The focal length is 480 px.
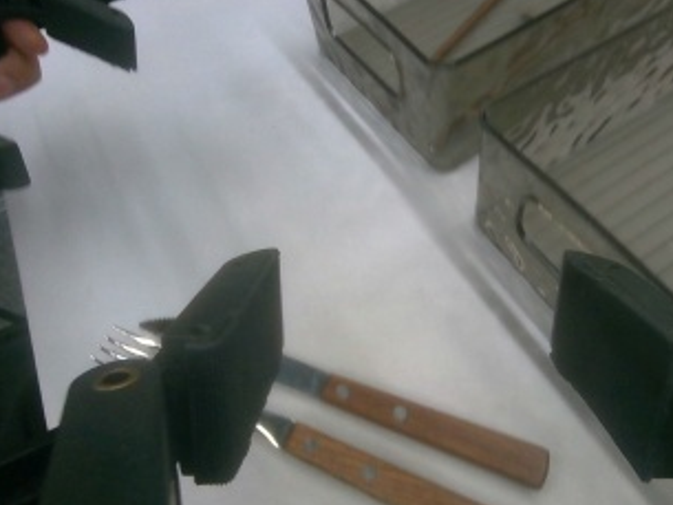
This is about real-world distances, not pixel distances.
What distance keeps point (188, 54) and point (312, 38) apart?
95 millimetres

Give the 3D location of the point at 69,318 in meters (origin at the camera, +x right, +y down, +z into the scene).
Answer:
(-0.144, 0.036, 0.271)

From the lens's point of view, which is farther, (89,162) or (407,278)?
(89,162)

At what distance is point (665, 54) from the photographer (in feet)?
0.749

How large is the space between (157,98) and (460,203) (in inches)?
9.01

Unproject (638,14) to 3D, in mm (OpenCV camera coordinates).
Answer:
(166, -131, 249)

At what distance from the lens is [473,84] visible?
22.2 cm

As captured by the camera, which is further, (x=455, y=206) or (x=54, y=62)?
(x=54, y=62)

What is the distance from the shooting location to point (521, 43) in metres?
0.215

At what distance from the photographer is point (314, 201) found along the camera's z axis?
0.280 m

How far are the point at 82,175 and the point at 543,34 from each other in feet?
0.944

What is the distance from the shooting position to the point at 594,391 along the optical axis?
0.081m

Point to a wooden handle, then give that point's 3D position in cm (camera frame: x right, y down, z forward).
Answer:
(426, 424), at (3.8, 7.2, 19.9)

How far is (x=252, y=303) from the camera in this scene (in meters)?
0.079

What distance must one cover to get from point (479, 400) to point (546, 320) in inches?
1.97

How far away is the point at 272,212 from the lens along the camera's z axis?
0.281 m

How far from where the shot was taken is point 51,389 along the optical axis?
0.252 m

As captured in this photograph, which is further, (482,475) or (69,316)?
(69,316)
